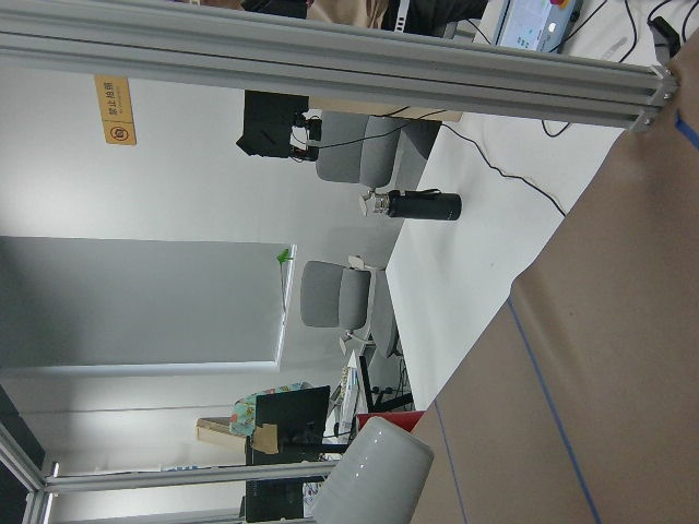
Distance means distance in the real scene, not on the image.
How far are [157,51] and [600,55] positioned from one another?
2.267 feet

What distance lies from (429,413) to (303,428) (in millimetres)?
1185

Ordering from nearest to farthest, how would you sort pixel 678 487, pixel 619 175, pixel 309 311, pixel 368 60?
pixel 368 60, pixel 678 487, pixel 619 175, pixel 309 311

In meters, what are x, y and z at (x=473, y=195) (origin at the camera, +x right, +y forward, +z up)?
(0.296, 1.219, 0.156)

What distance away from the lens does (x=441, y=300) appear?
1.384 m

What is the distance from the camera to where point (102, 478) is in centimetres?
128.9

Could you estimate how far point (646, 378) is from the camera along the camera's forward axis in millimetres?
574

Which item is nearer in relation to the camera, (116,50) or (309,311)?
(116,50)

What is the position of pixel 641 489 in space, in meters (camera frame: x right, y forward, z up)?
(0.334, 0.577, -0.263)

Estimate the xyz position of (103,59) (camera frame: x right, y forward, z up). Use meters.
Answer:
(-0.211, 0.430, 0.172)

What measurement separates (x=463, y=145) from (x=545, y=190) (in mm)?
384

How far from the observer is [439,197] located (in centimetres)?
126.7

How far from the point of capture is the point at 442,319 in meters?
1.372

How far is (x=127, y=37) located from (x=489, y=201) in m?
0.880

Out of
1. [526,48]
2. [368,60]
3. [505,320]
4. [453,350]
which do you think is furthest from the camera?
[453,350]

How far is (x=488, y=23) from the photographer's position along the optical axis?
3.753 ft

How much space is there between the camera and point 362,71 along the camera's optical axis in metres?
0.470

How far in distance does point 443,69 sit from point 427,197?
30.78 inches

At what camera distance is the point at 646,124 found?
22.15 inches

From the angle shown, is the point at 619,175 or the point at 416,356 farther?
the point at 416,356

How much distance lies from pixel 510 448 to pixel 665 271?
43.1 centimetres

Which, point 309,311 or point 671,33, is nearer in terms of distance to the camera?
point 671,33

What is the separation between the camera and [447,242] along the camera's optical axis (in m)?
1.361
